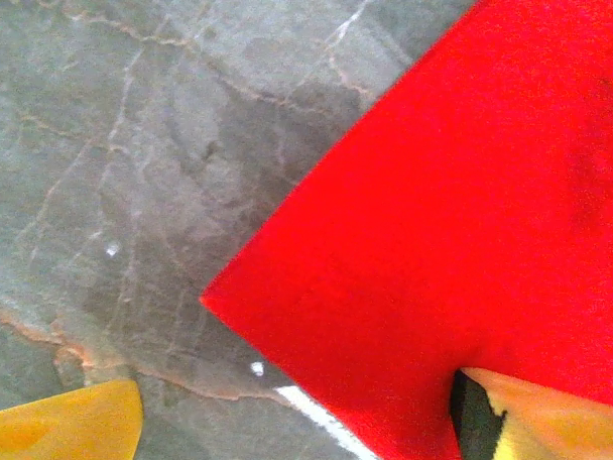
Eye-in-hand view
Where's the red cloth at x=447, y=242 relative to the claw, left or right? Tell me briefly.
For the red cloth, it's right.
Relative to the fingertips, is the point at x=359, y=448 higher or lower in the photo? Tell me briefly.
In the photo, the point at x=359, y=448 appears lower than the fingertips.
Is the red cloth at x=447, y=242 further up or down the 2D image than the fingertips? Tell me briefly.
In the 2D image, the red cloth at x=447, y=242 appears further up.
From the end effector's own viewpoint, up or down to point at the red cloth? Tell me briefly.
Up, in the camera frame.
